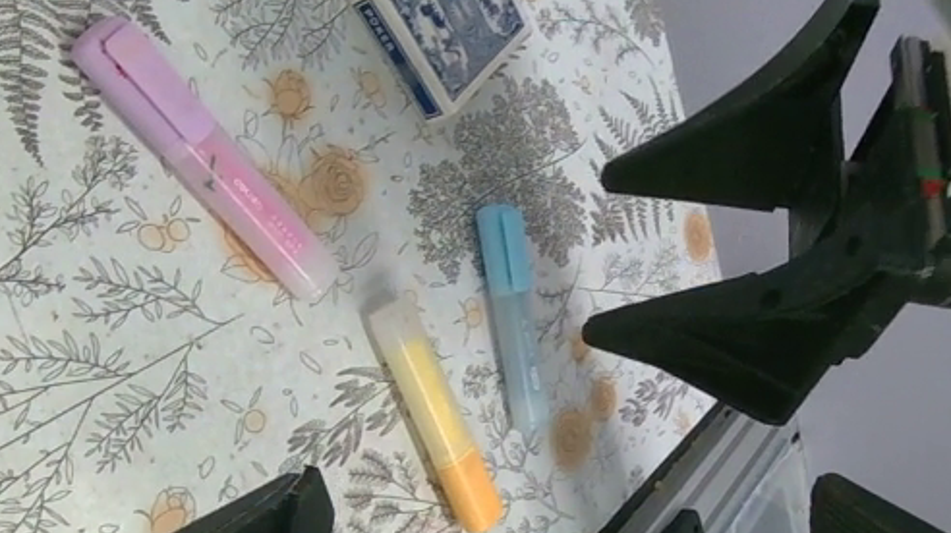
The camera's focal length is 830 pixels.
The width of the highlighter at pixel [118, 58] is 0.9in.
Of the highlighter at pixel [118, 58] and the yellow cap, the camera is closer to the highlighter.
